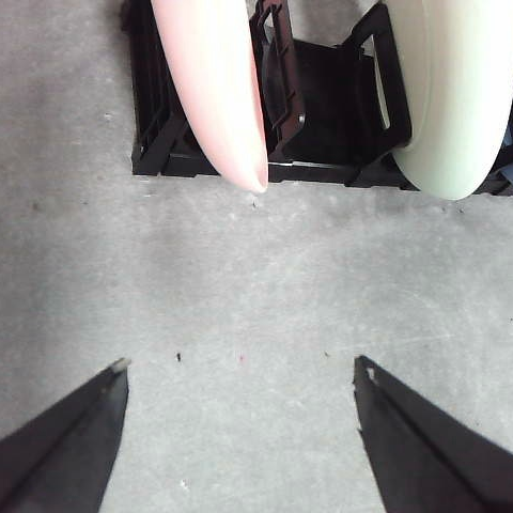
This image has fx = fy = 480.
Q: What left-right shift would put the TCP in line with the green plate at [452, 91]?
(A) 4 in to the left (B) 4 in to the right
A: B
Q: Would the gripper have to move left or right to meet the rack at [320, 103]?
(A) left (B) right
A: B
Q: I'm the arm. In my wrist camera, how far is the rack above or below where I'm pointing?
(A) 2 in up (B) 2 in down
A: A
Q: Along the direction of approach, how far does the pink plate at [213, 87] lie ahead of the tips?
(A) 5 in (B) 3 in
A: A
Q: Where's the pink plate at [213, 87] relative to the claw, left or right?
(A) left (B) right
A: A
Q: Distance from the jaw tips to the rack along the approach axis?
(A) 8 in (B) 12 in
A: B
